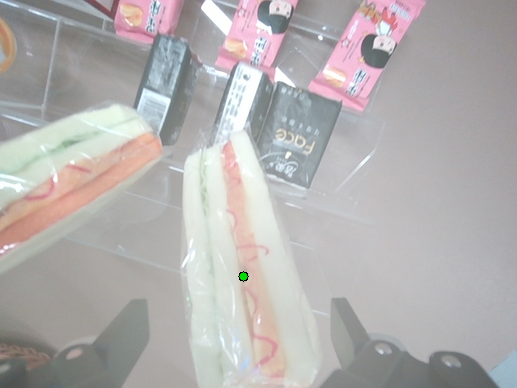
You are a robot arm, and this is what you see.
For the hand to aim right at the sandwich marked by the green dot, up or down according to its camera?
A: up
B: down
A
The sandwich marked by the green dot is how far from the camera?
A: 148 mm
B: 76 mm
A
